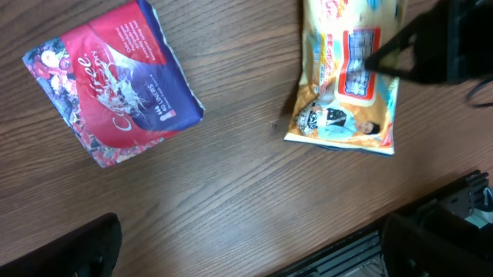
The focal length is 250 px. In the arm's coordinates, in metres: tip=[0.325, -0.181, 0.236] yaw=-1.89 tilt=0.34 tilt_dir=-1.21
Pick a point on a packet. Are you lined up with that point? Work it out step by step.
Packet: pixel (105, 69)
Where the gripper would land: (196, 120)
Error right in the image ≈ -0.086 m
Error up in the image ≈ 0.061 m
Image right, in the arm's axes = (cos(yaw), sin(yaw)) = (cos(-1.89), sin(-1.89)) = (-0.314, -0.949)
Image up, in the arm's axes = (-sin(yaw), cos(yaw)) = (0.949, -0.314)
Move = error right × image right + error up × image up = -0.086 × (-0.314, -0.949) + 0.061 × (0.949, -0.314) = (0.085, 0.062) m
Goal = tip + move = (0.325, -0.181) + (0.085, 0.062) = (0.410, -0.119) m
Distance to move = √(0.085² + 0.062²) = 0.105 m
Lined up (within 0.02 m)? 0.105 ≥ 0.02, so no
